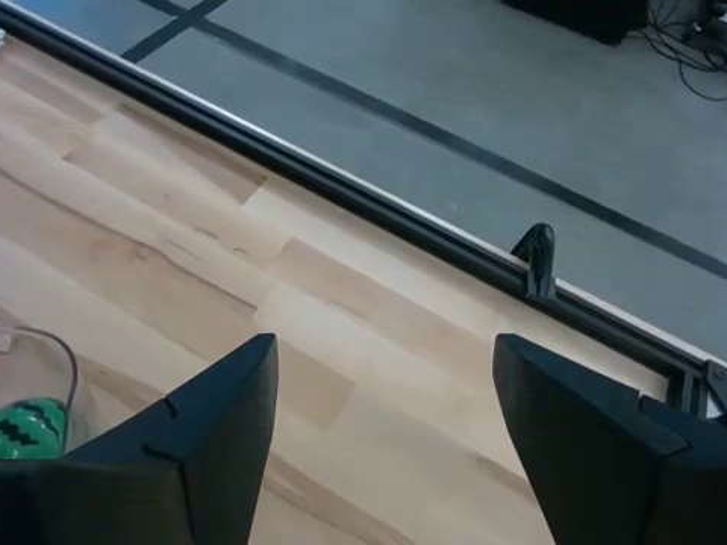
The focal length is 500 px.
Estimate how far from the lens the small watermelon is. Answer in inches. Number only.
10.5
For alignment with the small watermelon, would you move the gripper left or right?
left
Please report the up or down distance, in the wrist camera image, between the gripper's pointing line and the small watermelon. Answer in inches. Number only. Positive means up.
-4.8
